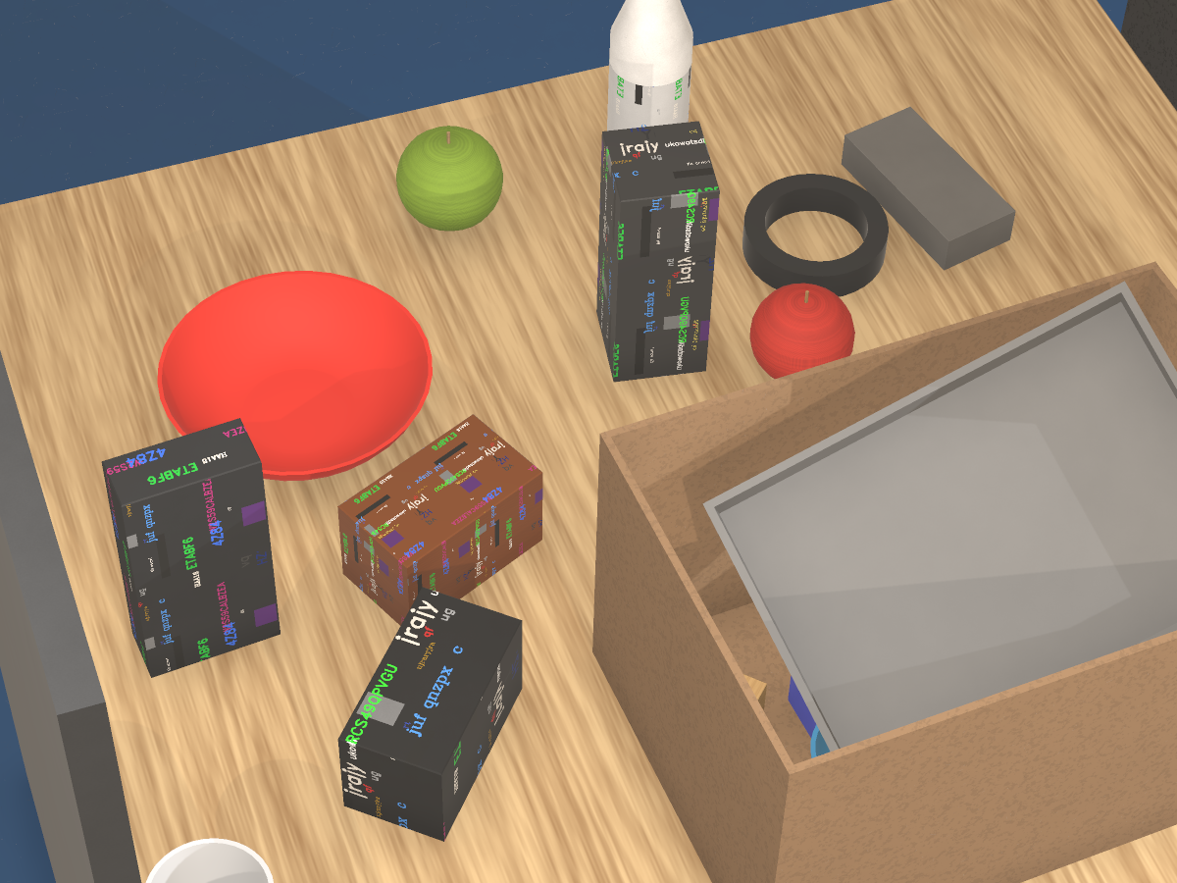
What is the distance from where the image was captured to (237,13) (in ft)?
10.910

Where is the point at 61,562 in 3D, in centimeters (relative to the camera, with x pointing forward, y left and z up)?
(116.0, 22.2, -5.1)

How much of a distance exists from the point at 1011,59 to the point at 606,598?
0.687 metres

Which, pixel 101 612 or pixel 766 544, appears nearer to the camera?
pixel 766 544

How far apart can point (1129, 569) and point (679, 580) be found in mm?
274

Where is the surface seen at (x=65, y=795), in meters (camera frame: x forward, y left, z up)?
(1.319, 0.250, -0.169)

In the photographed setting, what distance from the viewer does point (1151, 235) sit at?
205.9 centimetres

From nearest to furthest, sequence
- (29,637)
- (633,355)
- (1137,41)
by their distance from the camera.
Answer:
(29,637)
(633,355)
(1137,41)

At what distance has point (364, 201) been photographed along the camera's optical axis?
2.067 m

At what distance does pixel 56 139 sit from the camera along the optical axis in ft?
10.424

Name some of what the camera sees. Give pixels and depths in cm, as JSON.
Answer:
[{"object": "box", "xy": [656, 249], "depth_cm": 185.8}, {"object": "block", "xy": [928, 187], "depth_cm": 204.3}]

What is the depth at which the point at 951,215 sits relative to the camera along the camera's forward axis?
2.025 m

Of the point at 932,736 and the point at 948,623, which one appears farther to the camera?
the point at 948,623

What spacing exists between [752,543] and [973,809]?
20.9 cm

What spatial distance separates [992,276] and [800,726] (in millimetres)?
435

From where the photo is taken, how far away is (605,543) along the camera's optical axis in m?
1.693

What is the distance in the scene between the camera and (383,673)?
169.5cm

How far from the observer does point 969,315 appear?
200.3 centimetres
